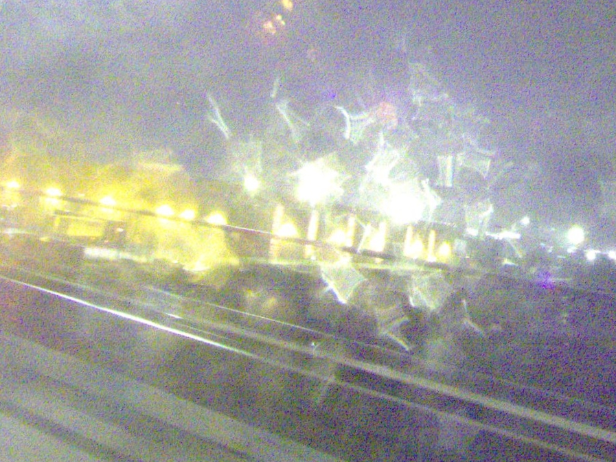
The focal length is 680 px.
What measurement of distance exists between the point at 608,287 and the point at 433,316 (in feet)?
5.16

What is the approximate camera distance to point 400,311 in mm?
5908

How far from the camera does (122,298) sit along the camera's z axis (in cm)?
846

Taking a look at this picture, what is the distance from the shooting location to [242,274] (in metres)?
7.33

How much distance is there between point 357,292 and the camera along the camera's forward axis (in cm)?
636

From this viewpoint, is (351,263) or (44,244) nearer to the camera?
(351,263)

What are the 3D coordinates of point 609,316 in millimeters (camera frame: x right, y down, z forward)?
(2315, 643, 4927)

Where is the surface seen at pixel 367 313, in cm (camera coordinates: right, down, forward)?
(56, 73, 629)

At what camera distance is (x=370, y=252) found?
6.24 m

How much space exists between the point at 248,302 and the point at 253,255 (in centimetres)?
47

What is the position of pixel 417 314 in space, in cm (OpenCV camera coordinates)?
(97, 71, 594)

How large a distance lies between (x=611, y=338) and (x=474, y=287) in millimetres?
1190

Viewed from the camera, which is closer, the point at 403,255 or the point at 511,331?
the point at 511,331

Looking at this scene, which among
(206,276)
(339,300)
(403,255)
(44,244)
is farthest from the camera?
(44,244)

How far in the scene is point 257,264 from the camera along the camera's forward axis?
7.25 m

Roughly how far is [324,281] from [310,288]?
159 millimetres

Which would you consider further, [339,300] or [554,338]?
[339,300]

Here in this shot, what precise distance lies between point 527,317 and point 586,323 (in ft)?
1.79

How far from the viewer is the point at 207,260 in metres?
7.67

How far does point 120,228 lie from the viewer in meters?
8.62

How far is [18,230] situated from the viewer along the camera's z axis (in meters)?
9.90

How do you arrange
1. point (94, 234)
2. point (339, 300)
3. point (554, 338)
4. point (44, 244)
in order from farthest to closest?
1. point (44, 244)
2. point (94, 234)
3. point (339, 300)
4. point (554, 338)

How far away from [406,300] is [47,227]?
5461mm
